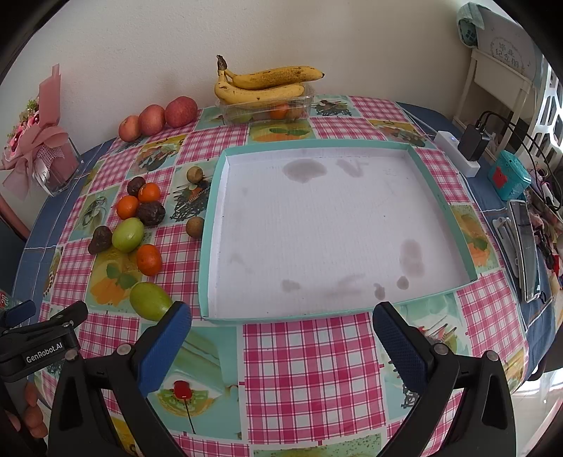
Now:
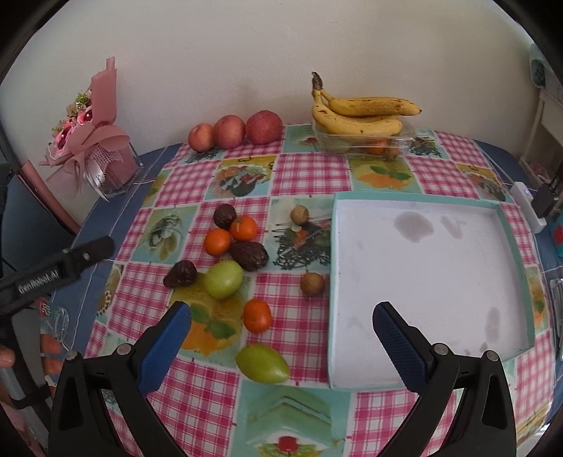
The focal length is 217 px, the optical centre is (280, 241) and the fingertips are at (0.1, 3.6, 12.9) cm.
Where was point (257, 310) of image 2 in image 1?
[144, 250]
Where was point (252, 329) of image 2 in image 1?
[144, 270]
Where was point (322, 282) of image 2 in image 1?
[202, 224]
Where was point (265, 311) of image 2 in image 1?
[152, 253]
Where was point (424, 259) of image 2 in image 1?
[314, 197]
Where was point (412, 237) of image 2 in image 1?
[301, 178]
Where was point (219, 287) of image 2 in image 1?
[121, 240]
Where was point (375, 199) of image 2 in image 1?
[263, 150]
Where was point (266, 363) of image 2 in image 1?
[147, 295]
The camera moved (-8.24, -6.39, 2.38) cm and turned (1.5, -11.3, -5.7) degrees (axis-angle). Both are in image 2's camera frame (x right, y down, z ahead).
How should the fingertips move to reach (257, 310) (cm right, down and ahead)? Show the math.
In image 1: (144, 250)
Lens distortion: noticeable, but triangulation still works here
Without the rotation = (144, 250) rotated by (-1.5, 11.3, 5.7) degrees = (197, 244)
Shift in y = 244 − 310 = -66 px
Pixels from centre = 244 − 241 = 3 px
Depth = (focal length × move down − pixels from centre × move ahead) / shift = (217 × (-6.39) − 3 × 2.38) / (-66) = (-1386.63 − 7.14) / (-66) = -1393.77 / (-66) = 21.1 cm
Right of the camera ≈ -2.4 cm
Down from the camera ≈ 7.0 cm
Offset = (right, down, depth) − fingertips = (-2.4, 7.0, 21.1) − (0.1, 3.6, 12.9) = (-2.5, 3.4, 8.2) cm
Is that point where the fingertips would close? no
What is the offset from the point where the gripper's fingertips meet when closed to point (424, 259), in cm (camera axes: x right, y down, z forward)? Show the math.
In image 1: (314, 197)
Lens distortion: too large to triangulate
Estimated depth ≈ 22.4 cm
Right of the camera ≈ 17.9 cm
Down from the camera ≈ 2.3 cm
Offset = (right, down, depth) − fingertips = (17.9, 2.3, 22.4) − (0.1, 3.6, 12.9) = (17.8, -1.3, 9.5) cm
Is that point where the fingertips would close? no
